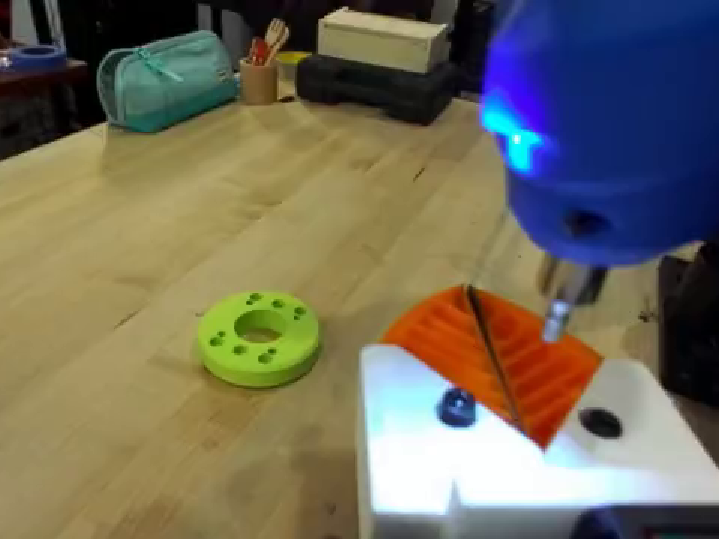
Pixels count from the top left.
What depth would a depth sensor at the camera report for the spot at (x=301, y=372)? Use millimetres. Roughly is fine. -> That's 378 mm.
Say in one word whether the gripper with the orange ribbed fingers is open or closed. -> closed
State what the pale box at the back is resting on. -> a black case
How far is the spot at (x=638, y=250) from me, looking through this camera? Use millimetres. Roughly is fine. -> Around 91 mm.
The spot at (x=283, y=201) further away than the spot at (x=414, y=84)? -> No
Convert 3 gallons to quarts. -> 12 quarts
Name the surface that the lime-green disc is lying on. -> a light wooden tabletop
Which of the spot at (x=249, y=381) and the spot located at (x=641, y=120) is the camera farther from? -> The spot at (x=249, y=381).
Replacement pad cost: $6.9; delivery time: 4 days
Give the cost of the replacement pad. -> $6.9
